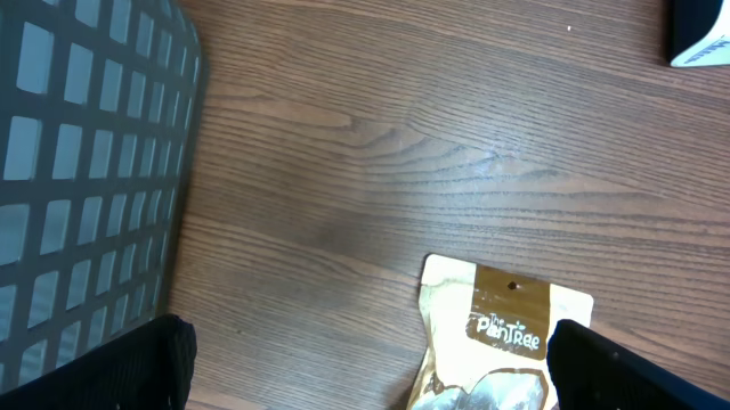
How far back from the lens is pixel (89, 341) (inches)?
8.8 inches.
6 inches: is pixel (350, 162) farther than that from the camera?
Yes.
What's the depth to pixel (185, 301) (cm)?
34.5 centimeters.
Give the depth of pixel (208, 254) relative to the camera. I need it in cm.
34.0 centimeters.
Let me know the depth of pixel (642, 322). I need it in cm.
33.0 centimeters.
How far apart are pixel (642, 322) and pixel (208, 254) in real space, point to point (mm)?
399 millimeters.
